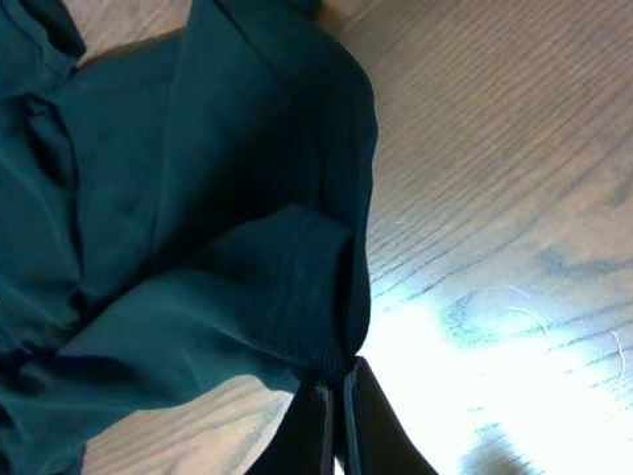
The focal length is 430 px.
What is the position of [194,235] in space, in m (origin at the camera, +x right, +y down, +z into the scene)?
(-0.083, -0.001, 0.298)

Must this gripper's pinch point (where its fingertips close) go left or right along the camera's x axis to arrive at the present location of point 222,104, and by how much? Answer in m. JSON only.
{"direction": "left", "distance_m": 0.062}

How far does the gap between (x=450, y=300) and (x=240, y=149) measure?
0.550ft

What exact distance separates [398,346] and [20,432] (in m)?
0.311

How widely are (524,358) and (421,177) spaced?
0.137 meters

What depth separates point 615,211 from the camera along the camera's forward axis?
245 mm

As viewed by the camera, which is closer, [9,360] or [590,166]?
[590,166]

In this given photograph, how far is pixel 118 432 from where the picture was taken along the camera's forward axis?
36.8cm

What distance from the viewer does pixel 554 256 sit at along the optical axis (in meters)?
0.258

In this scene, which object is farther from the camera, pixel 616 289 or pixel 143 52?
pixel 143 52

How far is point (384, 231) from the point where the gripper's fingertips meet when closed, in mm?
193

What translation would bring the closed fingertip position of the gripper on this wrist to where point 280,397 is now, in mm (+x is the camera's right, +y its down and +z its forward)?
(-31, 86, 229)

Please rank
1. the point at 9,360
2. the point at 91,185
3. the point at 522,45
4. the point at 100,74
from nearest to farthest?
the point at 522,45, the point at 100,74, the point at 91,185, the point at 9,360

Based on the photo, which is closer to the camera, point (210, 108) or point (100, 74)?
point (210, 108)

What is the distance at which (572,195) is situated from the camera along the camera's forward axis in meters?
0.248

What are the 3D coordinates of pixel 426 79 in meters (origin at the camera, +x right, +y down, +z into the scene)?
(0.067, -0.095, 0.254)

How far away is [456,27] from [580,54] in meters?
0.071

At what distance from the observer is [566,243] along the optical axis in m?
0.255

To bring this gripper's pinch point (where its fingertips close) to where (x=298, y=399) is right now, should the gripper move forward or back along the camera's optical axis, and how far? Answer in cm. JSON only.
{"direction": "back", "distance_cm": 2.1}

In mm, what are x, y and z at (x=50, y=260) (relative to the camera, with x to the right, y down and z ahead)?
(-205, 18, 339)

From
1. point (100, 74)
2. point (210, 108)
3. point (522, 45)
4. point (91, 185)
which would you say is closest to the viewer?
point (522, 45)

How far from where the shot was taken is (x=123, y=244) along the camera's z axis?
1.058 feet

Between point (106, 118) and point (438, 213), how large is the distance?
0.785 feet

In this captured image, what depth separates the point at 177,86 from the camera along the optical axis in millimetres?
273

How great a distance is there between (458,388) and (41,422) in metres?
0.321

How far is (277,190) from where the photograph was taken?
0.278 metres

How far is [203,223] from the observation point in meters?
0.295
